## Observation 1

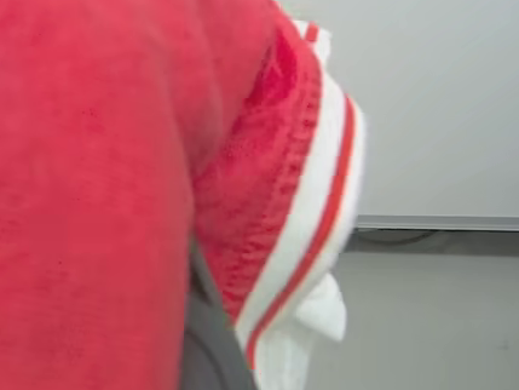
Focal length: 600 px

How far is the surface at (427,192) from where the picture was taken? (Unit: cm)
about 72.0 centimeters

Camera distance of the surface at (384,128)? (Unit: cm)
about 67.3 centimeters

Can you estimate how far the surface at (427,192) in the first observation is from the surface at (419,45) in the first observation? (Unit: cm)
about 18.1 centimeters

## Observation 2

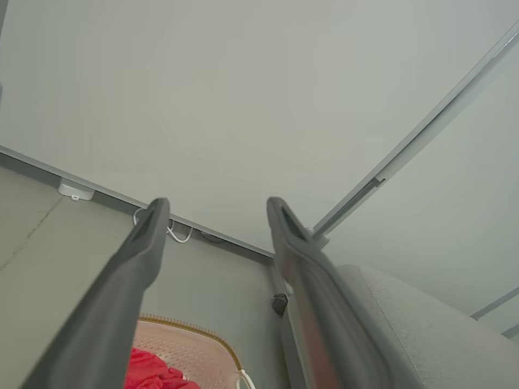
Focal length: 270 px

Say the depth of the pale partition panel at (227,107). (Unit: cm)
about 62.4 centimeters

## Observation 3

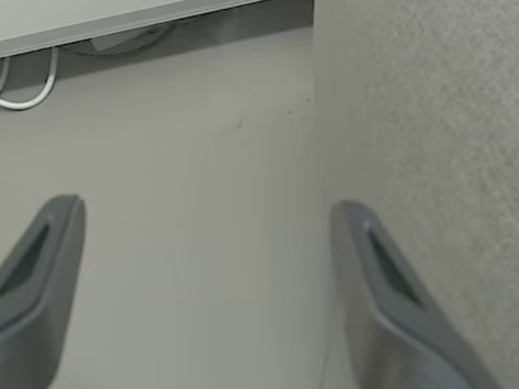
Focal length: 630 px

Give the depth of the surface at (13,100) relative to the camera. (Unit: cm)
about 68.4 centimeters

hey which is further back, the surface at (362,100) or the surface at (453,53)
the surface at (362,100)

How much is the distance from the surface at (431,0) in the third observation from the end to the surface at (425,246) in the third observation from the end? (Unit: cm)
about 34.1 centimeters

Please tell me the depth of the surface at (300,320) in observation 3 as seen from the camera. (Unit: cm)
about 48.8 centimeters

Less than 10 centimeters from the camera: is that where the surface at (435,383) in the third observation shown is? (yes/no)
yes

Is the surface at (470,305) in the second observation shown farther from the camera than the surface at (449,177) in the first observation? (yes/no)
yes

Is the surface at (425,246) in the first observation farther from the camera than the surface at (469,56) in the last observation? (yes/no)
yes

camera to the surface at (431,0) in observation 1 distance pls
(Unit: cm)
about 58.6 centimeters

